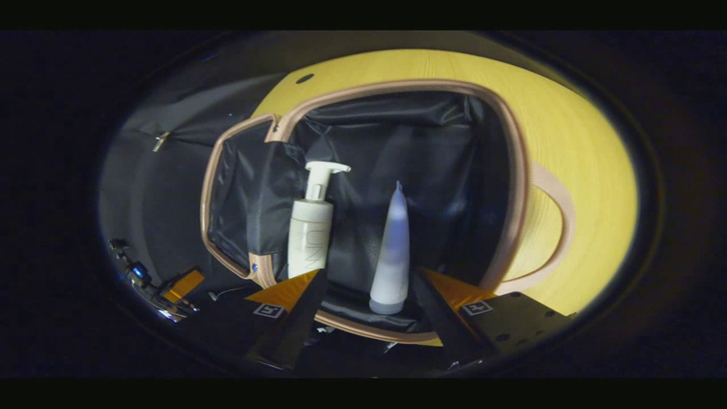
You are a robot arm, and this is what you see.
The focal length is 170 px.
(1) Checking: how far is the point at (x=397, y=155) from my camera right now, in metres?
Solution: 0.176 m
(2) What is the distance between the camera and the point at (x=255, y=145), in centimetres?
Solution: 19.5 cm
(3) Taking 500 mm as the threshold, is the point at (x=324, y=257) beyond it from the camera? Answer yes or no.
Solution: no
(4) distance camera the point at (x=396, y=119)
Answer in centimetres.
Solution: 16.1 cm
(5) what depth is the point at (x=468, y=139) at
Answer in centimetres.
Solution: 14.4 cm
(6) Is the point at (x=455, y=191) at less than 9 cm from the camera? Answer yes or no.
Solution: no
